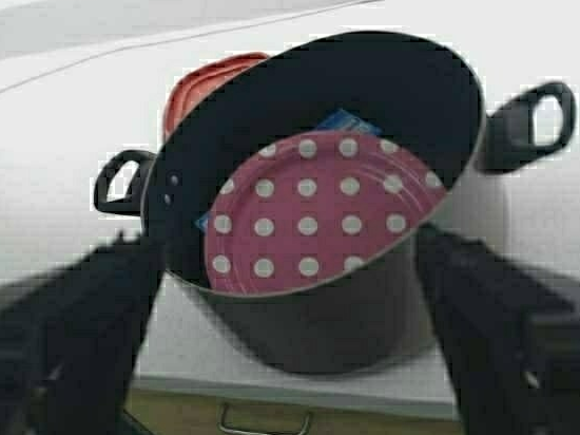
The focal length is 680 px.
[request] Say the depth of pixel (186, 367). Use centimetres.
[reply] 55.7 cm.
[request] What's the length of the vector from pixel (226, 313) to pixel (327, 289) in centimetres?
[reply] 8.4 cm.
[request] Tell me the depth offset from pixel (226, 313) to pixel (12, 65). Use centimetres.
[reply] 59.9 cm.
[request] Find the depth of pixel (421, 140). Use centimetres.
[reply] 60.1 cm.
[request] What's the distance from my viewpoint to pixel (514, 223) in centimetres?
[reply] 53.8 cm.
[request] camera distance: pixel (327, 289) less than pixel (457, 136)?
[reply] Yes.
